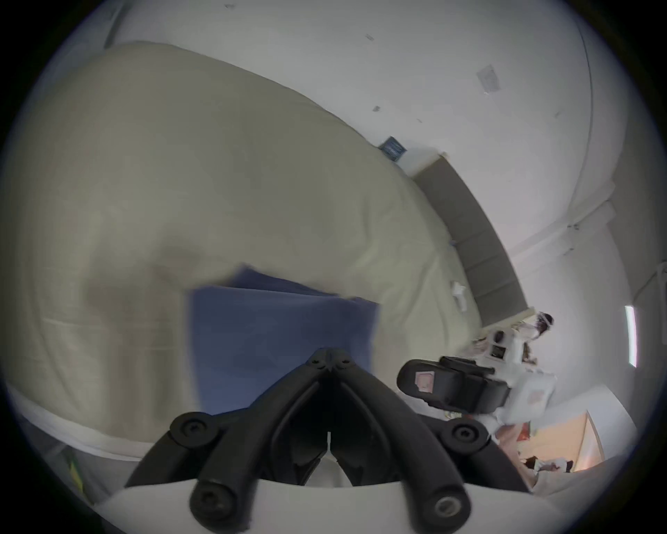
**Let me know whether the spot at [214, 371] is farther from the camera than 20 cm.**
no

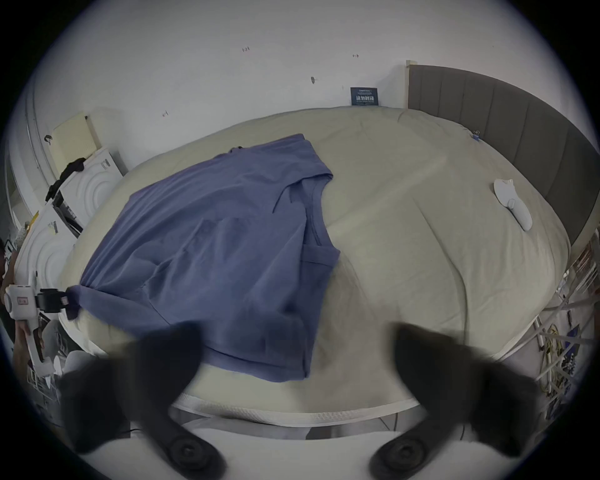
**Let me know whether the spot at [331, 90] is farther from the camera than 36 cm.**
yes

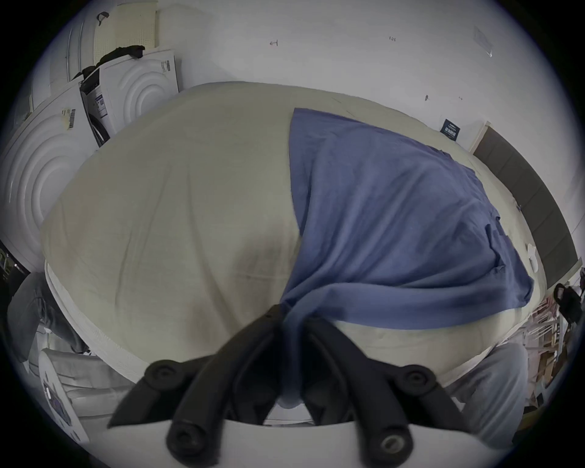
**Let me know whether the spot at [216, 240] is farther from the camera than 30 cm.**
no

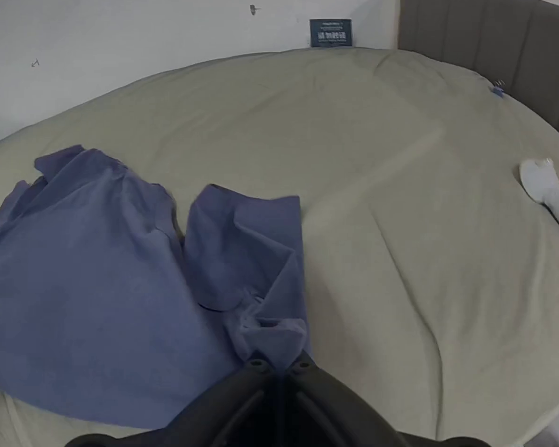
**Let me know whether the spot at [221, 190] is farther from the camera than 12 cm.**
yes

